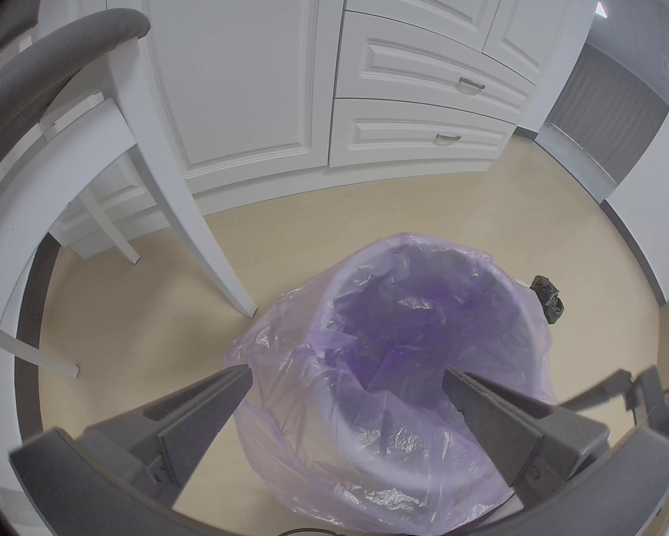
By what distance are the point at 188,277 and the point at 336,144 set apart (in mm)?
472

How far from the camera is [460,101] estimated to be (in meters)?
0.443

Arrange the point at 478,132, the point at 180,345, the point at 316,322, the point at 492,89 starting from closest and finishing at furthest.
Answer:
the point at 316,322 < the point at 180,345 < the point at 492,89 < the point at 478,132

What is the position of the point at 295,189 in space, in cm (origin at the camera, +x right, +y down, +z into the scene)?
(-11.2, -21.8, 57.2)

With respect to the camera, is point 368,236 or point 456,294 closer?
point 456,294

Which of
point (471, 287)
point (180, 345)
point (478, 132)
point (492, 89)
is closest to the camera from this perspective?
point (471, 287)

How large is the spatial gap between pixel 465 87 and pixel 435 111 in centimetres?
11.7

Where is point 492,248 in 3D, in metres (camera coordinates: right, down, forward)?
(0.480, -0.057, 0.544)

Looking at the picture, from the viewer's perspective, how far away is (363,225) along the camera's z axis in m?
0.545

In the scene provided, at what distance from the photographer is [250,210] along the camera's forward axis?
545 millimetres

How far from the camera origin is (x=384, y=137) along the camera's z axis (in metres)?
0.503

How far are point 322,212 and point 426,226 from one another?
0.297 metres

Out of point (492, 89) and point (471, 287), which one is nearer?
point (471, 287)

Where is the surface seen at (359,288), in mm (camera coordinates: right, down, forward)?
(24, 20, 208)

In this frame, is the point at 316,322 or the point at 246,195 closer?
the point at 316,322

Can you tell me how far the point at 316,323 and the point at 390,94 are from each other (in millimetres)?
527

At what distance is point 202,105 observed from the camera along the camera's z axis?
0.300 m

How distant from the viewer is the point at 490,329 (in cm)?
20.4

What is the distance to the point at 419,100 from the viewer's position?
16.71 inches

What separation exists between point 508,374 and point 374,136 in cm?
56.6

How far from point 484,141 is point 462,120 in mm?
196

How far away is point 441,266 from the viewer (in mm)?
226

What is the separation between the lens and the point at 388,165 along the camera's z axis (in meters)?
0.606
